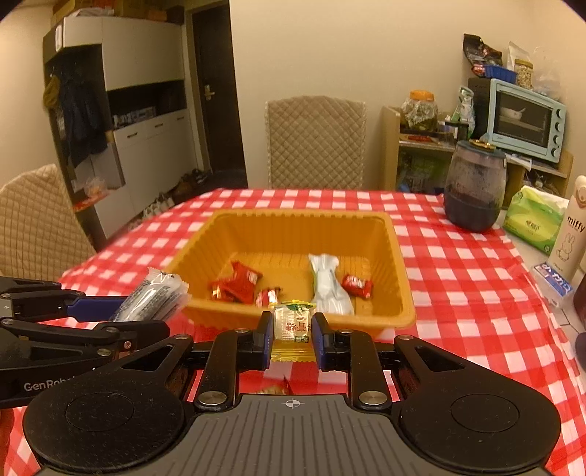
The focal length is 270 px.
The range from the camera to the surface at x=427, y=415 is 4.7 centimeters.
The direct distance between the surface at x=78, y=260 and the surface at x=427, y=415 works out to 111.9 centimeters.
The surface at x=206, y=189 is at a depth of 280.5 centimeters.
